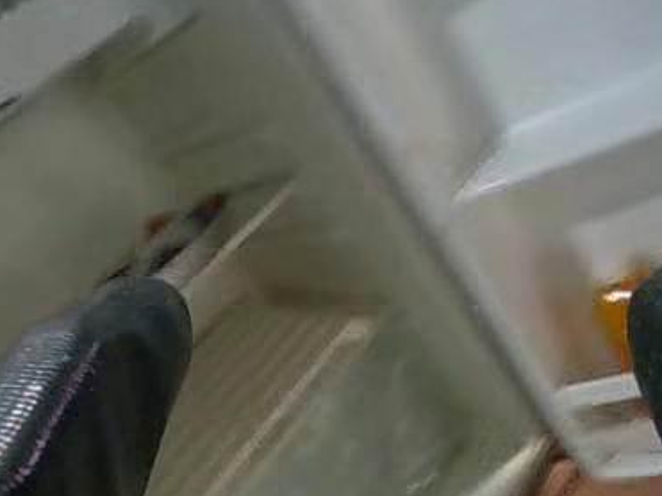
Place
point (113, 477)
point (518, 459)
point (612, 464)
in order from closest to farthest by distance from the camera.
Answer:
point (113, 477)
point (612, 464)
point (518, 459)

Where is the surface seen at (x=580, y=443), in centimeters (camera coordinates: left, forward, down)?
(-26.4, 73.9, 20.6)

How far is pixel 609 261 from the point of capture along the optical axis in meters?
0.62

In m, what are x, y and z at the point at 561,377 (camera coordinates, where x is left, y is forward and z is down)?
(-0.205, 0.629, 0.116)

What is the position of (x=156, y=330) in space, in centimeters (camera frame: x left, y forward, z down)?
(2.1, 8.8, 1.0)

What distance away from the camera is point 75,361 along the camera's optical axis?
2.78 inches

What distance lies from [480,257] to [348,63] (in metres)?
0.18

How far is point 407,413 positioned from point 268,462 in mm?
174

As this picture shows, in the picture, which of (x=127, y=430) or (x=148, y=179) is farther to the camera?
(x=148, y=179)

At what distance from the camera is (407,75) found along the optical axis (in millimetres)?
532

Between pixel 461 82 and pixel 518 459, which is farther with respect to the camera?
pixel 518 459

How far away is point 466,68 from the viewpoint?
0.57m

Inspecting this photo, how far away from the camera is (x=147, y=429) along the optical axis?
0.09 meters

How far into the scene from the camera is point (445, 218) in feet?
1.85

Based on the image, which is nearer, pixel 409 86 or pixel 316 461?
pixel 409 86

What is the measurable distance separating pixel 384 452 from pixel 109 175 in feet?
1.42

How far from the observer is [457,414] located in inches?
32.68

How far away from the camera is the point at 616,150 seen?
53.1 cm

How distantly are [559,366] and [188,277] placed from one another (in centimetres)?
33.9

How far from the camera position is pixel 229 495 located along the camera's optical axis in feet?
2.22

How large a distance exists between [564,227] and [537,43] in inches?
5.98

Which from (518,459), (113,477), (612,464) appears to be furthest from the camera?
(518,459)

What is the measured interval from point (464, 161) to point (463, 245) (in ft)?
0.22
